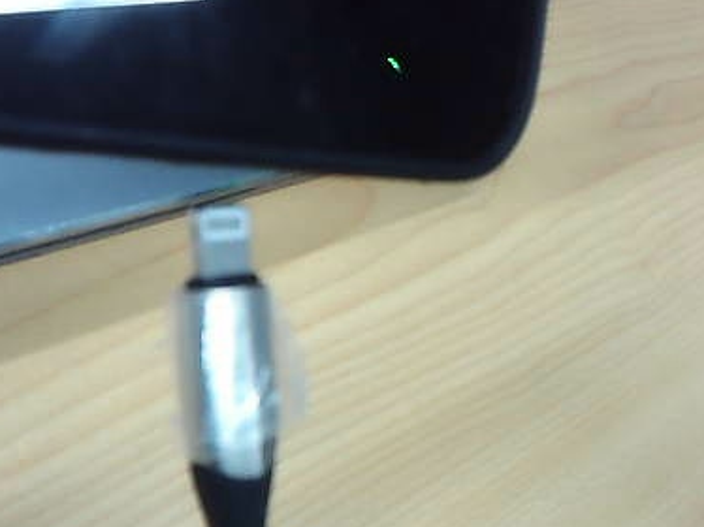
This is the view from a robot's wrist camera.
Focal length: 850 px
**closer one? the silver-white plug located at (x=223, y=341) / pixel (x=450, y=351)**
The silver-white plug located at (x=223, y=341).

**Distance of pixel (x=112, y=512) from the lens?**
Approximately 17.0 cm.

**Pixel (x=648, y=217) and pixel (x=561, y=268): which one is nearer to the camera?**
Pixel (x=561, y=268).

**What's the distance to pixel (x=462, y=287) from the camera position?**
Approximately 26.1 cm.

